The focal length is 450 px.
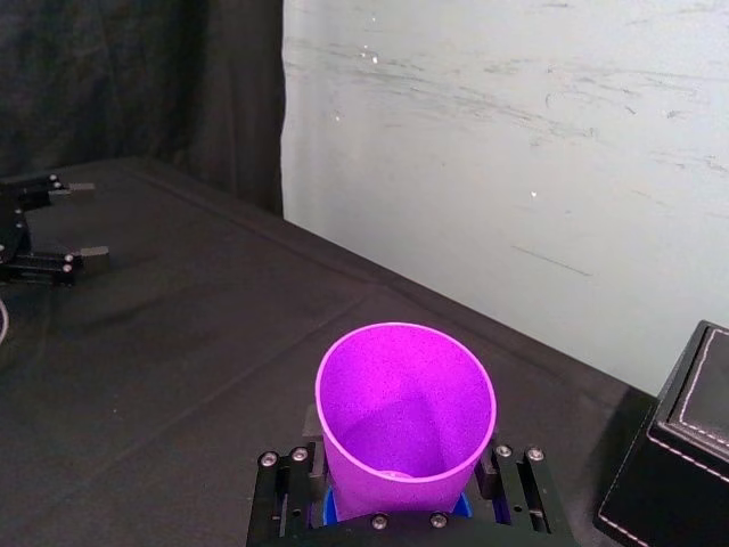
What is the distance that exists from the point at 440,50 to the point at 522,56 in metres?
0.128

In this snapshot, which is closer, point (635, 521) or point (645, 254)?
point (635, 521)

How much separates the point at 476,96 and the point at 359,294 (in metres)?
0.367

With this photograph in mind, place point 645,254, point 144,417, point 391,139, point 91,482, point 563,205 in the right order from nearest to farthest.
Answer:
point 91,482, point 144,417, point 645,254, point 563,205, point 391,139

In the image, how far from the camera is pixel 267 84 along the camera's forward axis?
2.547ft

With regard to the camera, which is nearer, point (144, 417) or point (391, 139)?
point (144, 417)

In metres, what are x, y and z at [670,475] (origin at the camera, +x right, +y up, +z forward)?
(0.155, -0.100, 0.228)

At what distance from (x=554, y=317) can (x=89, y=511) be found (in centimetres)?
62.4

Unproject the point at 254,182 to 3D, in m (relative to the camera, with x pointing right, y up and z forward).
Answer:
(-0.222, 0.190, 0.869)

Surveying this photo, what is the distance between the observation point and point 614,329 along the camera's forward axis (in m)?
0.630

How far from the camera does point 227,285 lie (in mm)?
474

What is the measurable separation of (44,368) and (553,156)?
2.011 feet

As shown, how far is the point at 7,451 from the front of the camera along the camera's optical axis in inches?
11.50

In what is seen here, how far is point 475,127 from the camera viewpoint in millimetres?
661

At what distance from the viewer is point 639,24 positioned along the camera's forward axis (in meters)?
0.491

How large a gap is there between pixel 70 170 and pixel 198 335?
1.655 feet

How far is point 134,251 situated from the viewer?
0.521 metres

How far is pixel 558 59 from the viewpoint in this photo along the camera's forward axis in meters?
0.556

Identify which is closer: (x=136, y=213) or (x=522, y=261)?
(x=136, y=213)

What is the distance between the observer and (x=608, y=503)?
0.261m

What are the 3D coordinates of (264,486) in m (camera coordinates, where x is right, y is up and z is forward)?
(-0.034, -0.067, 0.145)

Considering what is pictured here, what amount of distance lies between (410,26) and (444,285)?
16.64 inches

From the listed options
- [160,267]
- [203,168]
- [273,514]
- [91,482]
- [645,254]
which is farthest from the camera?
[203,168]
